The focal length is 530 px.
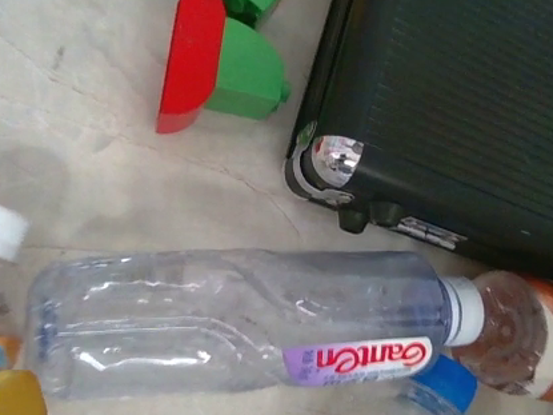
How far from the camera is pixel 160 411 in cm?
22.4

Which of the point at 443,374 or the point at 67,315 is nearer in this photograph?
the point at 67,315

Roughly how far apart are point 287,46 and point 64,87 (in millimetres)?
107

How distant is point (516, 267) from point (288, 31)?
0.160 metres

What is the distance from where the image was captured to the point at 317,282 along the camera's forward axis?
0.672ft

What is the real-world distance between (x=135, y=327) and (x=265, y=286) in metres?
0.049

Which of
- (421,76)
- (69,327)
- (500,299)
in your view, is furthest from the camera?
(500,299)

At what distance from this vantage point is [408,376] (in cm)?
23.0

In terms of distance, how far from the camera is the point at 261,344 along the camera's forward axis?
0.191 m

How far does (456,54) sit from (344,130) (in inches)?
2.43

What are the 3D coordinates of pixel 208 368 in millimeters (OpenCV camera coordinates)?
(-24, 57, 187)

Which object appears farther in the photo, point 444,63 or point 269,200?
point 269,200

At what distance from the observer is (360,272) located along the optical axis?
0.692 feet

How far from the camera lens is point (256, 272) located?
203 mm

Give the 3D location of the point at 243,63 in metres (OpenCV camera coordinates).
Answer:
(-0.014, -0.061, 0.221)

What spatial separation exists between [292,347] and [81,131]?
0.422 feet

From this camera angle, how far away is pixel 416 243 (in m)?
0.270

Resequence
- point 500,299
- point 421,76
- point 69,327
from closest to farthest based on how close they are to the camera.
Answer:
point 69,327 → point 421,76 → point 500,299

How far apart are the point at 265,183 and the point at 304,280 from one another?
64 millimetres

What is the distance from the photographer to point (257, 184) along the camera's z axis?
0.818ft

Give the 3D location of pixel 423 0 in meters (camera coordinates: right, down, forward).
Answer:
(0.060, -0.085, 0.210)

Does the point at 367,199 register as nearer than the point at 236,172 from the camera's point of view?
Yes

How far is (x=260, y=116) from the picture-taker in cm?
24.7
